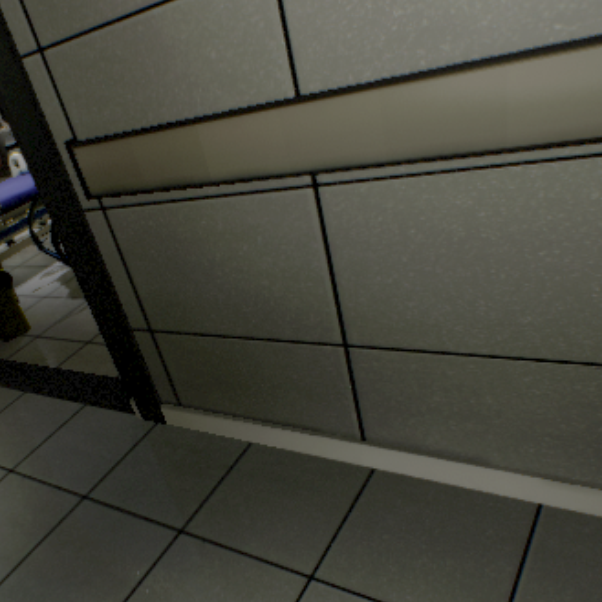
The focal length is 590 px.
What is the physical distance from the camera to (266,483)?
2.01 metres

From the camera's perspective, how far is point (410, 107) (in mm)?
1357

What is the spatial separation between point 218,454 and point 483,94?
4.92 ft

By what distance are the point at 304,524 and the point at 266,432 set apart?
0.44 m

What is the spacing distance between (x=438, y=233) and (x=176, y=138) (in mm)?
740

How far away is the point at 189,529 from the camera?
1866 mm

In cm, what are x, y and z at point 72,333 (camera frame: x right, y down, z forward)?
(-145, 21, 352)

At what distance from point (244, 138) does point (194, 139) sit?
0.16m

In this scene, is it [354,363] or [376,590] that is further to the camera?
[354,363]

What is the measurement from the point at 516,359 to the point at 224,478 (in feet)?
3.52

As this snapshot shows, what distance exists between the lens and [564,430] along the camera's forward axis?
1620mm

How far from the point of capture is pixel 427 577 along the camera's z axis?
1572 millimetres

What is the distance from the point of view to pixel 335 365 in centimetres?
187

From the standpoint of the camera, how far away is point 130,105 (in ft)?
5.70

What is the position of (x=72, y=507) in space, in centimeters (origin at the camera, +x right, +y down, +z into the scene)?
(-88, 80, 207)

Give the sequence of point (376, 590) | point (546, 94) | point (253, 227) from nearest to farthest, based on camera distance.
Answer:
point (546, 94)
point (376, 590)
point (253, 227)

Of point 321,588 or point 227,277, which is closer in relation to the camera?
point 321,588

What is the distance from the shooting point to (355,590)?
1566 millimetres

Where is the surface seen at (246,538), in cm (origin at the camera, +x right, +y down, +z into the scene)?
(-18, 77, 179)

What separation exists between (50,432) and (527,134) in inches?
88.9

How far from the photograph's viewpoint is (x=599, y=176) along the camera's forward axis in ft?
4.31

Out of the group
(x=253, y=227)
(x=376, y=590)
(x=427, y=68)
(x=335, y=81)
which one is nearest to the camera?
(x=427, y=68)
